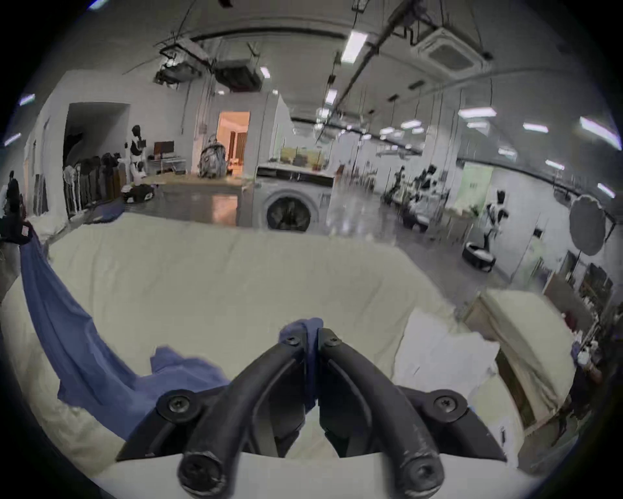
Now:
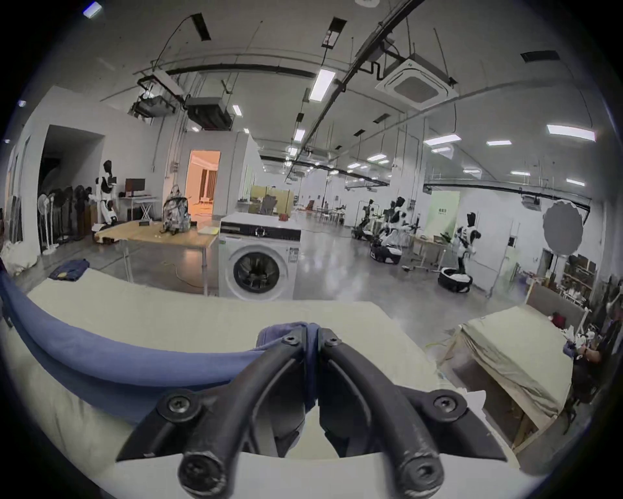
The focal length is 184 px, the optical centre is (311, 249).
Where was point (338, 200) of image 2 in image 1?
[370, 165]
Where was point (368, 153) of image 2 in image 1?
[402, 119]
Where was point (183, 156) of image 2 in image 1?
[212, 118]
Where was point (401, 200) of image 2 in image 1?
[433, 168]
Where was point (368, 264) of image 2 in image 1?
[396, 230]
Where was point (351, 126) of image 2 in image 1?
[385, 91]
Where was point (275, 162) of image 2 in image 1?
[305, 124]
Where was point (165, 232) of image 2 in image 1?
[203, 177]
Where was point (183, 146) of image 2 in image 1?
[211, 108]
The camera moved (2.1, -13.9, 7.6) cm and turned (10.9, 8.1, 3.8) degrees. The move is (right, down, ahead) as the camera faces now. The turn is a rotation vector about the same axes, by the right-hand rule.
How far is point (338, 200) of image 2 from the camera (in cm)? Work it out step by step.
In image 1: (370, 165)
Lens distortion: too large to triangulate
Estimated depth ~ 738.9 cm
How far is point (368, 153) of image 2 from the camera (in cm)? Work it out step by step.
In image 1: (402, 119)
Lens distortion: too large to triangulate
Estimated depth ~ 719.8 cm
